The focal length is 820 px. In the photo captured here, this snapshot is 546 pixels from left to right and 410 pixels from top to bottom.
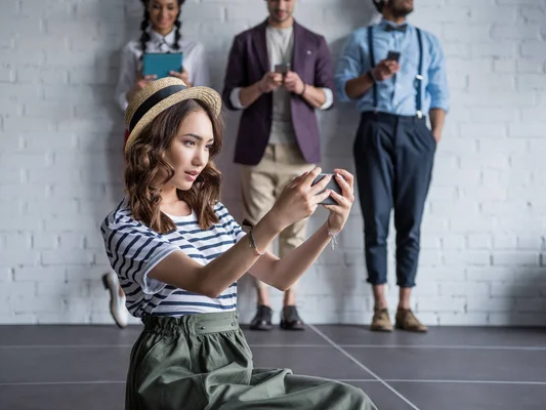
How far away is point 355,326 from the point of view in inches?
181

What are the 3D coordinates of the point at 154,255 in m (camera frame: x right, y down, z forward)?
(-0.25, 0.11, 1.70)

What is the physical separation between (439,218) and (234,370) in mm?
3281

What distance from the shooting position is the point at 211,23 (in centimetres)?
467

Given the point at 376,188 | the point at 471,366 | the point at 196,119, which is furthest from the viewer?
the point at 376,188

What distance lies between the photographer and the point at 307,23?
4717 mm

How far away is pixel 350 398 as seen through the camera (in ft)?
5.18

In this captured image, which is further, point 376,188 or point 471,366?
point 376,188

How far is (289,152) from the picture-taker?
4.50 m

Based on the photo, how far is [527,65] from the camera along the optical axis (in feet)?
15.7

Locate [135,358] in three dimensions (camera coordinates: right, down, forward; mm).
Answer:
(-292, 326, 1750)

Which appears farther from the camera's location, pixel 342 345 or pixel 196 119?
pixel 342 345

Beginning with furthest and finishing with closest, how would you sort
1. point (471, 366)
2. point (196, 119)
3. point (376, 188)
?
1. point (376, 188)
2. point (471, 366)
3. point (196, 119)

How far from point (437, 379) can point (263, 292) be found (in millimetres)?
1545

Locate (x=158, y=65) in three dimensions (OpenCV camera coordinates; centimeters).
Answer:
(-60, -73, 428)

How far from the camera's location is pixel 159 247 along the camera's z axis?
1718mm

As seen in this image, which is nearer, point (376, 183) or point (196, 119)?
point (196, 119)

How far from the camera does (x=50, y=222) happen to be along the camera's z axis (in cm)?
463

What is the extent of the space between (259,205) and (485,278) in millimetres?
1395

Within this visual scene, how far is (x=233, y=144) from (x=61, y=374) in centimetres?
198

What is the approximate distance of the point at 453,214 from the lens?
188 inches

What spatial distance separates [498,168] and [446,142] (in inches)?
13.3

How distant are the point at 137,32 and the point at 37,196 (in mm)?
1085
